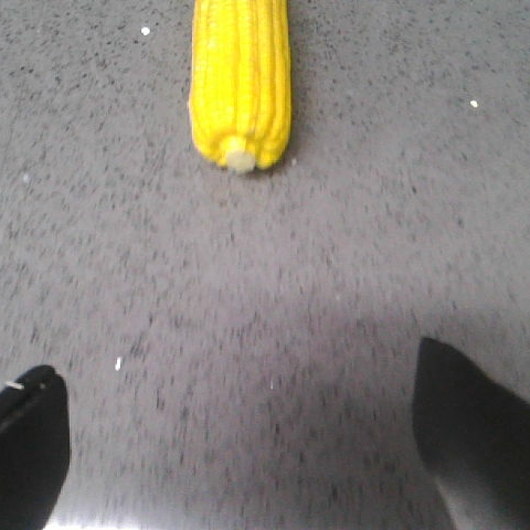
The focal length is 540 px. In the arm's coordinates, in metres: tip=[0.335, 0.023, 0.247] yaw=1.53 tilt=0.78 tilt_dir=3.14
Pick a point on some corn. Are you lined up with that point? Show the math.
Corn: at (241, 83)
Spot straight below the gripper: (260, 449)
Gap right in the image ≈ -0.002 m
Gap up in the image ≈ 0.157 m
Image right, in the arm's axes = (cos(yaw), sin(yaw)) = (cos(1.53), sin(1.53)) = (0.041, 0.999)
Image up, in the arm's axes = (-sin(yaw), cos(yaw)) = (-0.999, 0.041)
Move = gap right * image right + gap up * image up = -0.002 * (0.041, 0.999) + 0.157 * (-0.999, 0.041) = (-0.157, 0.004) m
New position = tip + move = (0.335, 0.023) + (-0.157, 0.004) = (0.178, 0.027) m
Distance to move = sqrt((-0.157)^2 + 0.004^2) = 0.157 m
Lined up (within 0.02 m)? 0.157 >= 0.02, so no
